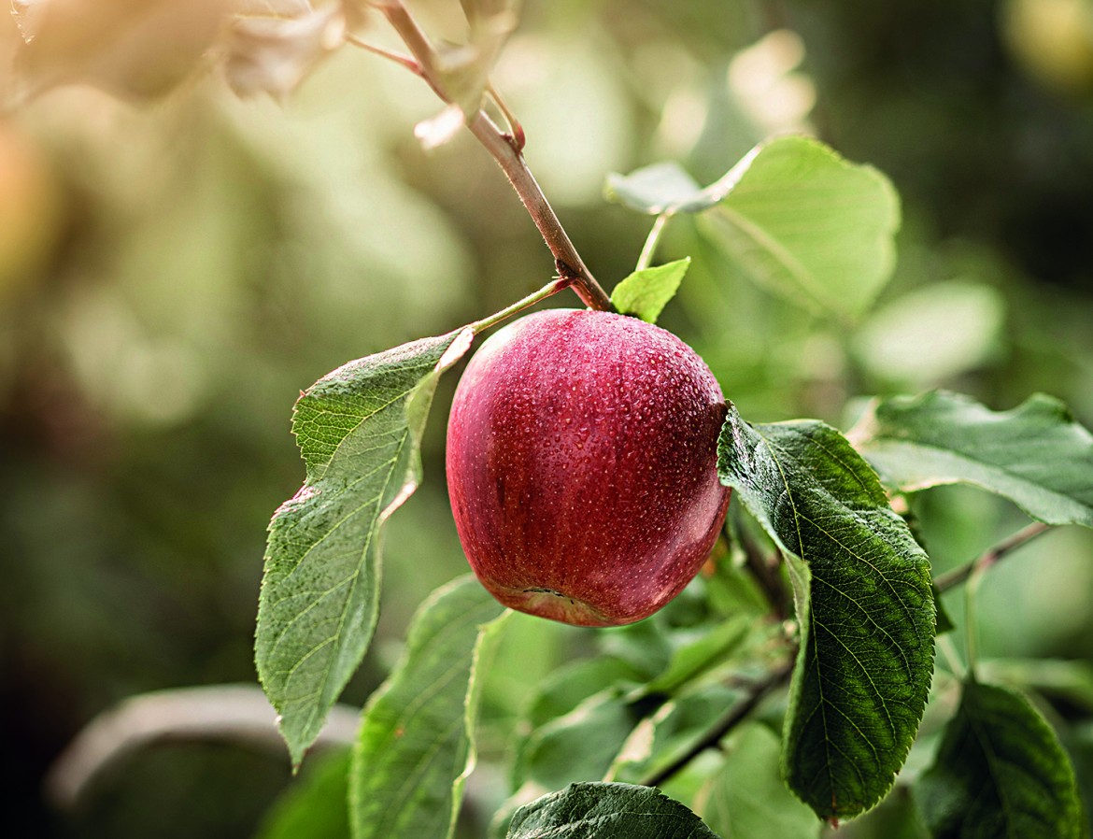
Question: width of the red apple? (Unit: cm) Digits only.
Answer: 7.8

